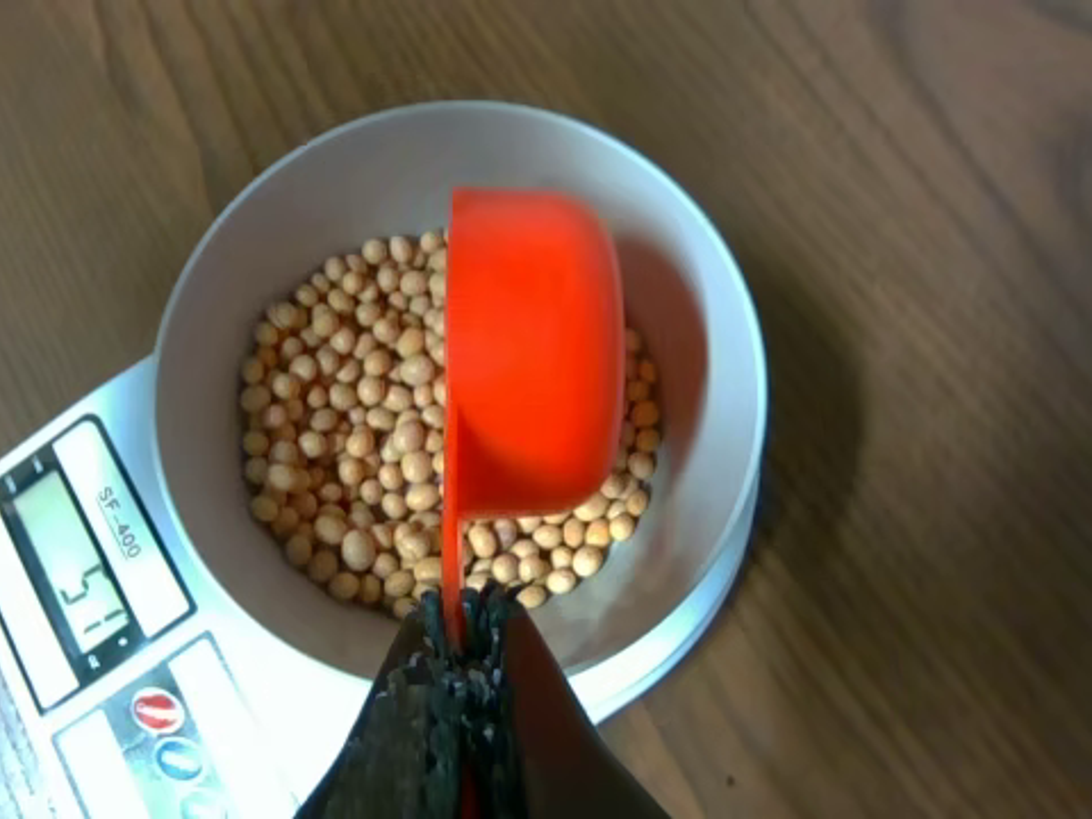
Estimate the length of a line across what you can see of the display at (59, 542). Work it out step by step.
Actual span ~ 5.0 cm
Opposite edges: (32, 486), (106, 637)
Span in the image = sqrt((106 - 32)**2 + (637 - 486)**2) = 168 px
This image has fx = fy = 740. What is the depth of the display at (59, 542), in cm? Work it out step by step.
Depth = focal length * actual span / span in the image = 740 * 5.0 / 168 = 22.0 cm
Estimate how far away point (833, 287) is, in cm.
22.6
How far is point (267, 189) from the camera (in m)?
0.158
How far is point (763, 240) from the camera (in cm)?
23.1
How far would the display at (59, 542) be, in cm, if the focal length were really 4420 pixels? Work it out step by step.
Depth = focal length * actual span / span in the image = 4420 * 5.0 / 168 = 131.5 cm
